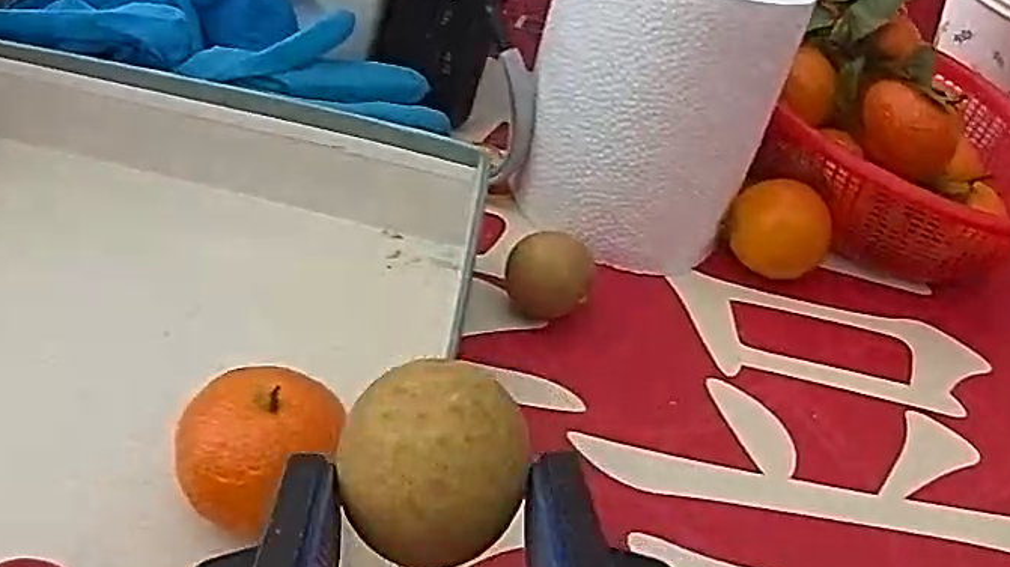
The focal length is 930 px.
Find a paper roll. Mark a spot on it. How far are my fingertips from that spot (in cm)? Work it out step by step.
Where the fingertips would meet: pixel (426, 492), depth ≈ 13.1 cm
Paper roll: pixel (661, 81), depth ≈ 25.3 cm
Ahead = object depth - fingertip depth = 25.3 - 13.1 = 12.2 cm
Right of the fingertips ≈ 6.6 cm
Down from the fingertips ≈ -8.3 cm
Distance = √(ahead² + right² + down²) = √(12.2² + 6.6² + (-8.3)²) = 16.2 cm
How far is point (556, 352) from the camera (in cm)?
26.0
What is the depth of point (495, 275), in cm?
28.0
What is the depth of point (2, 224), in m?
0.252
